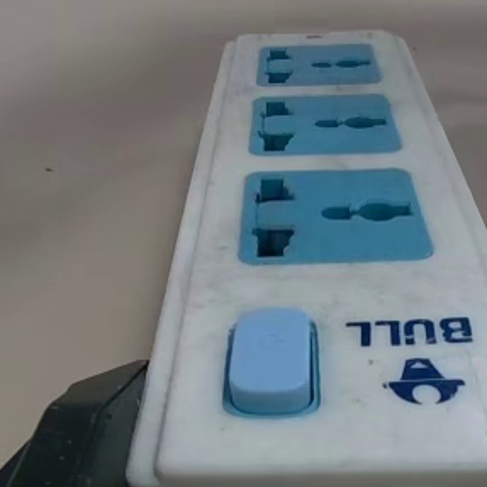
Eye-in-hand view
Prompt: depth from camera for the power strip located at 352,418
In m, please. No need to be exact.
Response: Depth: 0.09 m.

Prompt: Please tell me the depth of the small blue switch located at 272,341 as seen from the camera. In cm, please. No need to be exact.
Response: Close to 9 cm.

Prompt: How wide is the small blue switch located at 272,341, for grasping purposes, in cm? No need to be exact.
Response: 1 cm wide.

